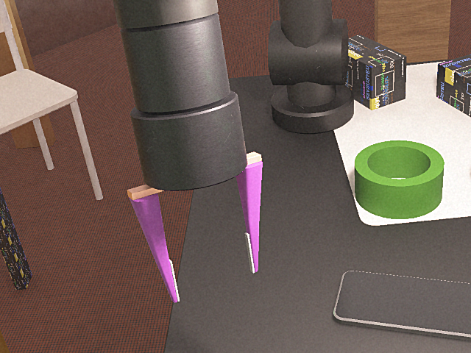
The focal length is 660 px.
Please report the distance between the lens and the spot at (x=228, y=113). Answer in millimetres. Use a full sentence.

In this image, the depth of the spot at (x=228, y=113) is roughly 487 mm.

How much distance separates the camera from the box seen at (x=375, y=73), in millimetres? Use a full sentence.

The range from the camera to the box seen at (x=375, y=73) is 1005 mm.

Given the spot at (x=252, y=215) and the spot at (x=387, y=71), return the one closer to the camera. Use a full sentence.

Of the two, the spot at (x=252, y=215) and the spot at (x=387, y=71), the one nearest the camera is the spot at (x=252, y=215).

Along the viewing direction, how far away is the spot at (x=246, y=112), in millimetres? Use a full sentence.

Measured from the camera, the spot at (x=246, y=112) is 1079 mm away.

Say the depth of the spot at (x=247, y=9). Answer in millimetres. Use a full sentence.

In this image, the depth of the spot at (x=247, y=9) is roughly 4351 mm.

Of the spot at (x=96, y=204) and the spot at (x=199, y=321), which has the smaller depth? Use a full sentence.

In the depth comparison of the spot at (x=96, y=204) and the spot at (x=199, y=321), the closer one is the spot at (x=199, y=321).

How long would a straight line from the spot at (x=387, y=71) to the box seen at (x=375, y=73) be, in millimetres? Use a full sentence.

The Euclidean distance from the spot at (x=387, y=71) to the box seen at (x=375, y=73) measures 22 mm.

